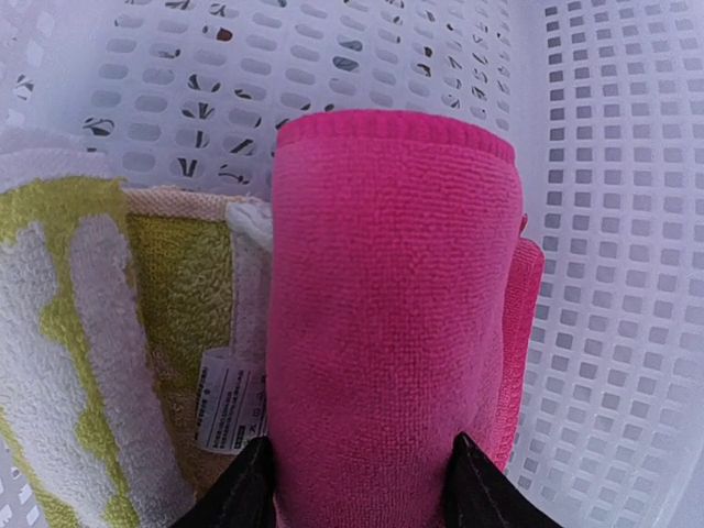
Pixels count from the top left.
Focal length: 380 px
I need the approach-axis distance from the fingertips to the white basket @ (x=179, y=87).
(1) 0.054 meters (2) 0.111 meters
1
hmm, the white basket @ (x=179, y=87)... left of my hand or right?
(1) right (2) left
2
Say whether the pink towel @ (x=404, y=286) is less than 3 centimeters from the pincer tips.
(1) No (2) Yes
1
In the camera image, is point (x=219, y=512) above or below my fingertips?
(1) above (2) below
2
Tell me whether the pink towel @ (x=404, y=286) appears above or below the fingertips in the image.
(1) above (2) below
1
